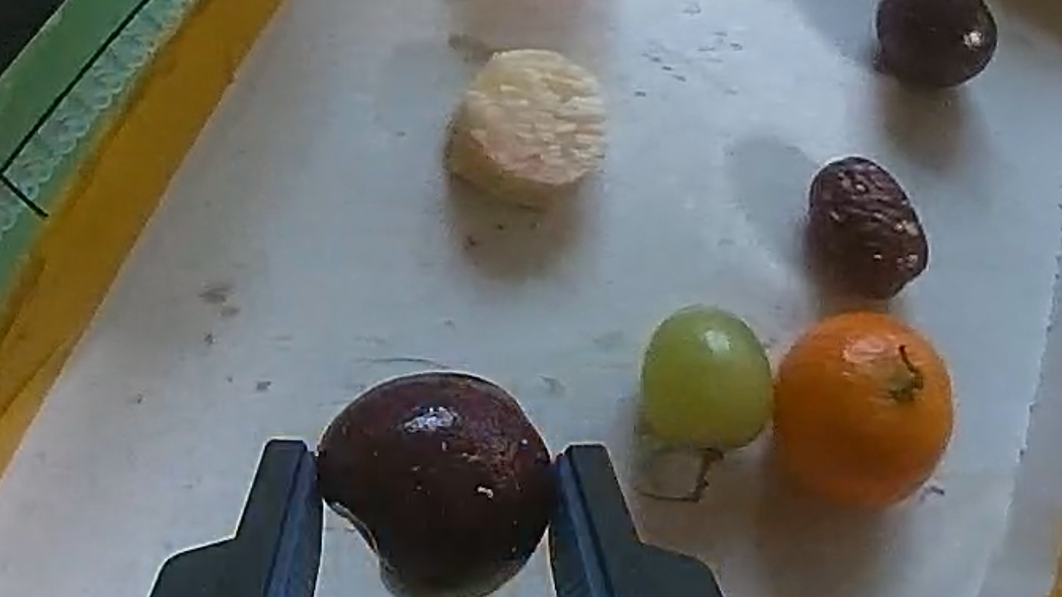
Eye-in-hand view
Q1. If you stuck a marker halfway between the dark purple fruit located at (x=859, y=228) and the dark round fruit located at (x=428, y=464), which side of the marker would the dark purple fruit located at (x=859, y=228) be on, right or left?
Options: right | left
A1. right

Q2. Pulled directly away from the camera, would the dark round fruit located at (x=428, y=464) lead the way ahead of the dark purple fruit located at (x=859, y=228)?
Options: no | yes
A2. no

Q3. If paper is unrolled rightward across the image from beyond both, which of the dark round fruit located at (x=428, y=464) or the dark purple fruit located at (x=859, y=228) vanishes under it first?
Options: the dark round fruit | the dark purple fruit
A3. the dark round fruit

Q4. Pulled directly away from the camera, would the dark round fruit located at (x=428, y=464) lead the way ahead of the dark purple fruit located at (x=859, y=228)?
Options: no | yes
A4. no

